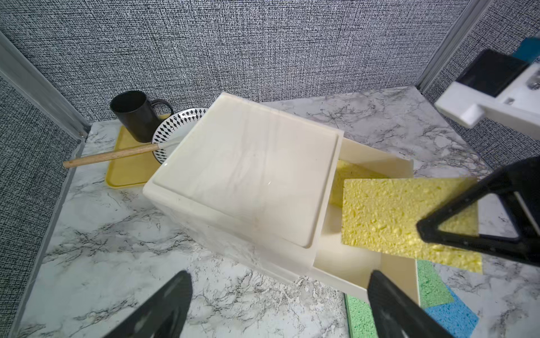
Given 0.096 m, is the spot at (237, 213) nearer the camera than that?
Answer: Nope
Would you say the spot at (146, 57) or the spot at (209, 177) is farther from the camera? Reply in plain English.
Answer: Probably the spot at (146, 57).
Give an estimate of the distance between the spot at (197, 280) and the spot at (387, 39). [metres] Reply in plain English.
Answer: Around 0.784 m, point to point.
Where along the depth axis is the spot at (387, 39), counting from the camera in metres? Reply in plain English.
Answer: Roughly 0.577 m from the viewpoint.
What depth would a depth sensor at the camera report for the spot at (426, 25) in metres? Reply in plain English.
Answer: It's 0.566 m away.
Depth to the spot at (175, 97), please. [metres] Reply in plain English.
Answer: I'd say 0.569 m.
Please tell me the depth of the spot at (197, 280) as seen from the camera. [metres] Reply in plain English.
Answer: The spot at (197, 280) sits about 0.355 m away.
